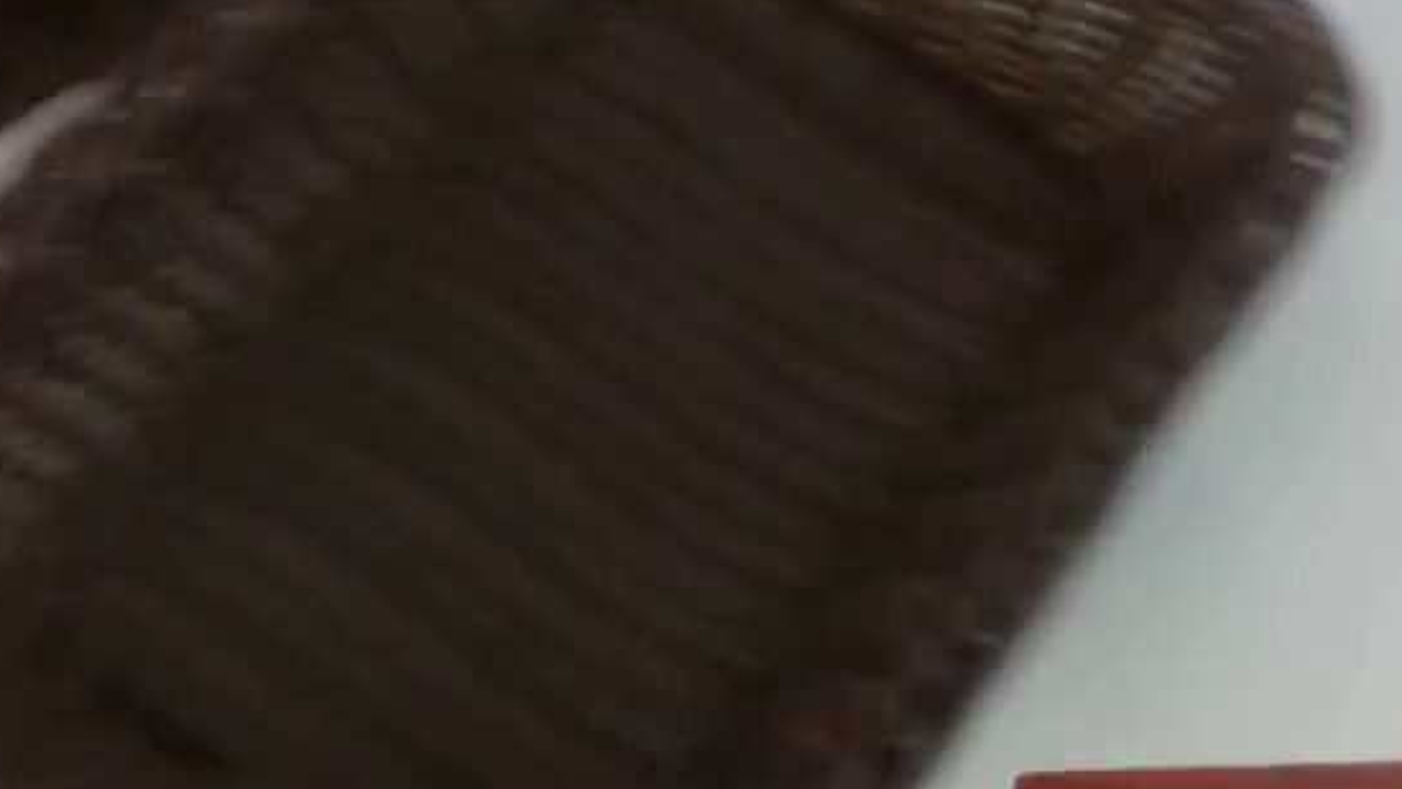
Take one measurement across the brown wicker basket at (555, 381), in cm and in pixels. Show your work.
Actual size ≈ 18.7 cm
Edge pixels: (108, 104), (966, 690)
Size in pixels = sqrt((966 - 108)^2 + (690 - 104)^2) = 1039 px
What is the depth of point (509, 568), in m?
0.311
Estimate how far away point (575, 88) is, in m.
0.349
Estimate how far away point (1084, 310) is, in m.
0.316
